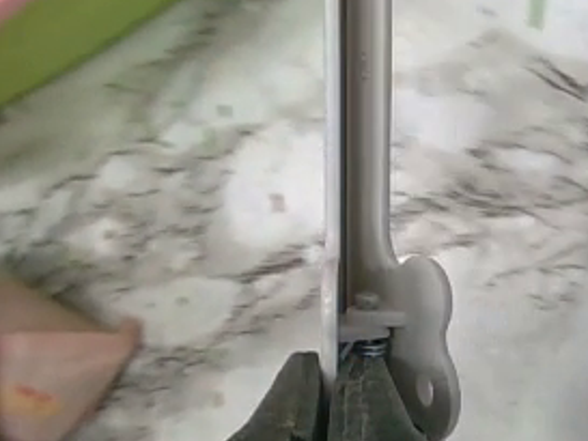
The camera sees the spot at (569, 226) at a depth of 22.5cm.
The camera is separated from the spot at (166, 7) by 33.2cm.
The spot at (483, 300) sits 24.0cm from the camera.
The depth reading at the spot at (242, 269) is 30.1cm.
